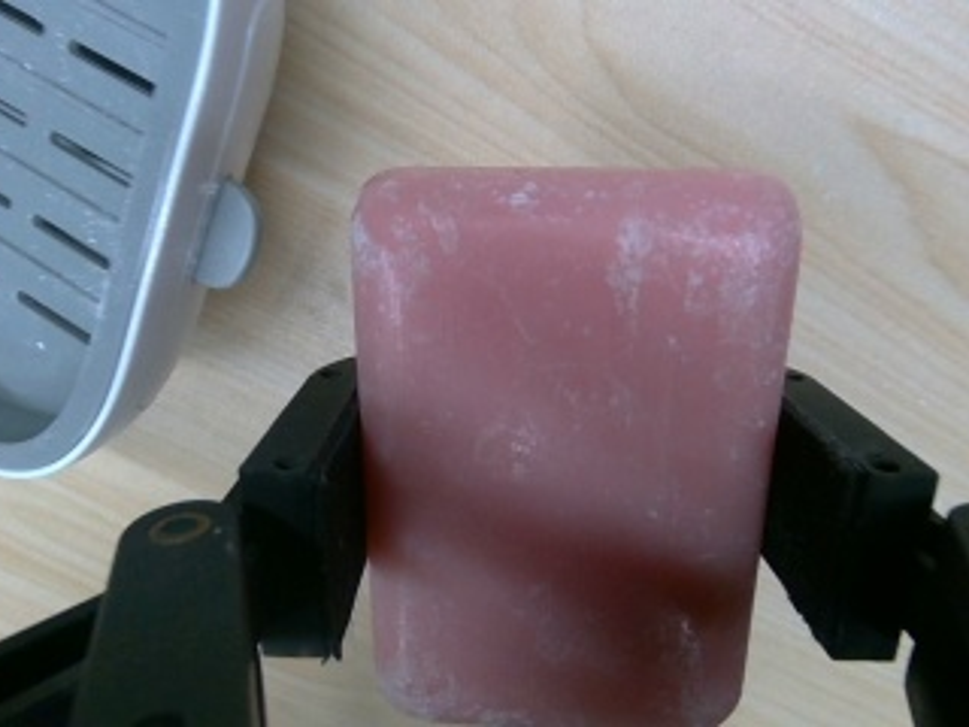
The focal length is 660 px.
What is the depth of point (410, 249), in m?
0.071
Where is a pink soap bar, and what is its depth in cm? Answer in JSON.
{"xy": [573, 292], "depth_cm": 7.0}
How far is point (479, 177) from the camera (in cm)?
7.2
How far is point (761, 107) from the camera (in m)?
0.145
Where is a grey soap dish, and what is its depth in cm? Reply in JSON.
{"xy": [59, 113], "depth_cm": 12.0}
